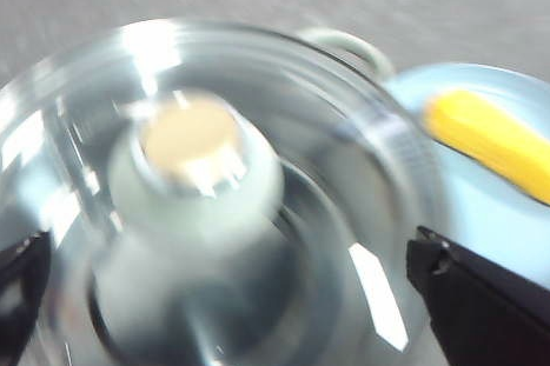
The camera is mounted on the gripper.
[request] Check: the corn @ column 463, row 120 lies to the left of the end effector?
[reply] No
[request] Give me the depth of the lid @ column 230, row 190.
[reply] 22.2 cm
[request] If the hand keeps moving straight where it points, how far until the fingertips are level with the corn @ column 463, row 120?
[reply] 26.7 cm
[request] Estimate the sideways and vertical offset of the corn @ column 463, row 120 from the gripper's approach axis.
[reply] Right by 17.3 cm, down by 5.6 cm
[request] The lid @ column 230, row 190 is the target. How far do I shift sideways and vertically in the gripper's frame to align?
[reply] Left by 0.1 cm, down by 2.6 cm
